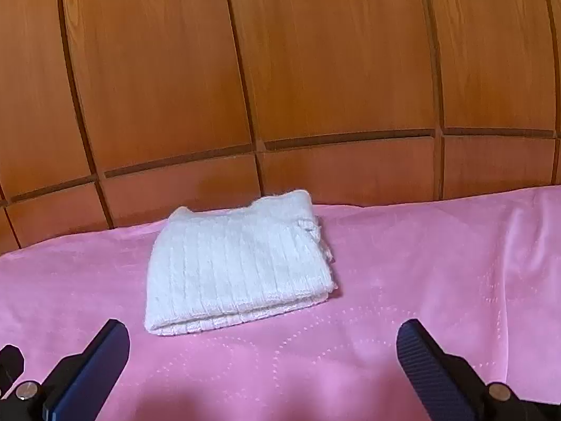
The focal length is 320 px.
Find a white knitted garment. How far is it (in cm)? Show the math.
Location: (219, 269)
Opposite edges: (148, 275), (327, 249)
Apparent size = √((327 − 148)² + (275 − 249)²) = 181 px
Actual size ≈ 22.5 cm
Distance from the camera = focal length × actual size / apparent size = 320 × 22.5 / 181 = 39.8 cm
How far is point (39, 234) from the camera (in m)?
0.758
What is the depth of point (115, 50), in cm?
53.6
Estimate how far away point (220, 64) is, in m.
0.555
